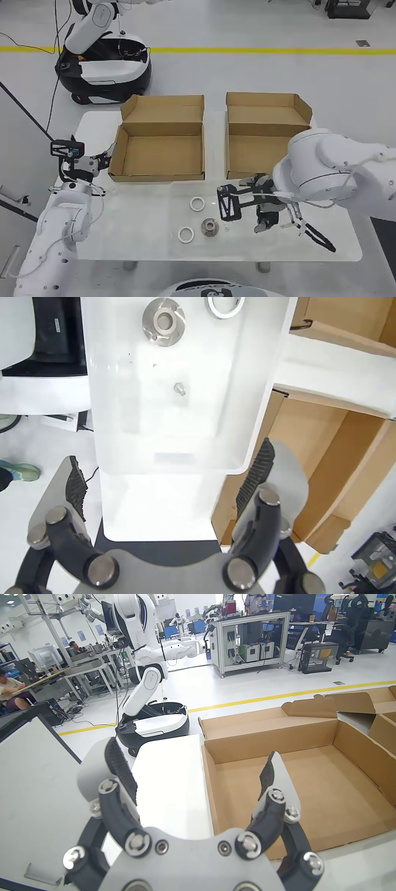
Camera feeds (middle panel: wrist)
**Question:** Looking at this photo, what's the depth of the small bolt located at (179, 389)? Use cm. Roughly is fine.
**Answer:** It's about 29 centimetres away.

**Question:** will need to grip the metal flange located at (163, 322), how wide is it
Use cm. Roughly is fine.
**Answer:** Roughly 6 centimetres.

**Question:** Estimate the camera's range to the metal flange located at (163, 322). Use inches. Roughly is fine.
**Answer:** 9 inches, roughly.

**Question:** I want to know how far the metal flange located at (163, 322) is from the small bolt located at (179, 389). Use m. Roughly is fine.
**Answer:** My estimate is 0.09 metres.

